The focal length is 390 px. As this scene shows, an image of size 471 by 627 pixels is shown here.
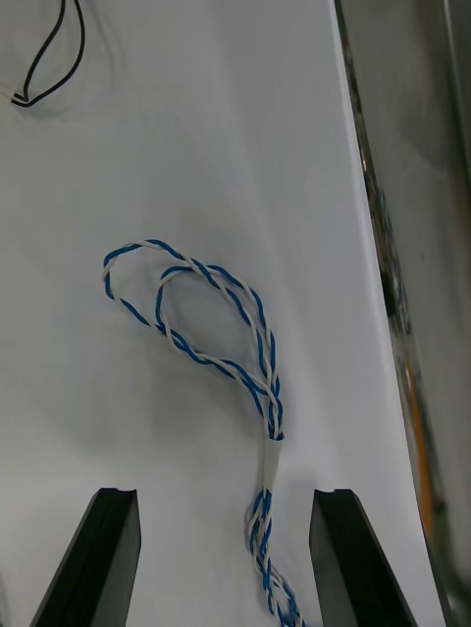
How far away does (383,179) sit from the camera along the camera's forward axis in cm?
9.8

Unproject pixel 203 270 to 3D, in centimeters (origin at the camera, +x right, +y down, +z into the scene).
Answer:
(-0.7, -1.2, 10.7)

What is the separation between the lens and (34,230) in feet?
0.34

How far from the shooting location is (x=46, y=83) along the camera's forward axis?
0.307 ft

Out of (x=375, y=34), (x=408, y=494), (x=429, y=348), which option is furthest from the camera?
(x=408, y=494)

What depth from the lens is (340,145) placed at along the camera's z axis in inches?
3.97

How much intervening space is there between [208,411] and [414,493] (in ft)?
0.25

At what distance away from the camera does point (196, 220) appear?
104 mm

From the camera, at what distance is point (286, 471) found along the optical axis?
125 millimetres

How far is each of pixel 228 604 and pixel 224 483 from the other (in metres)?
0.05

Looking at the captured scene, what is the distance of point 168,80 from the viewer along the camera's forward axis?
0.311ft

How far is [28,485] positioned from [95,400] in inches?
1.46

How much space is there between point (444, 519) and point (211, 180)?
0.13m

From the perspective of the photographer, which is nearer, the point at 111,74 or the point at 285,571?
the point at 111,74

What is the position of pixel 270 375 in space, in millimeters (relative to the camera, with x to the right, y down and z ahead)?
(13, 19, 116)

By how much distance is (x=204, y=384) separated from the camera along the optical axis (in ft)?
0.38

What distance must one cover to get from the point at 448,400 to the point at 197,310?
7.4cm

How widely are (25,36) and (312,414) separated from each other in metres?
0.13

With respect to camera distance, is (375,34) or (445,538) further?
(445,538)

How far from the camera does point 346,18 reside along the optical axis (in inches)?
3.57

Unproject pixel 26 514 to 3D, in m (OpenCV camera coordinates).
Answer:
(-0.064, 0.065, 0.123)

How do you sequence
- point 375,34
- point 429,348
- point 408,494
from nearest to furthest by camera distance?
point 375,34
point 429,348
point 408,494

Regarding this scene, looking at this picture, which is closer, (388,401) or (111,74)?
(111,74)
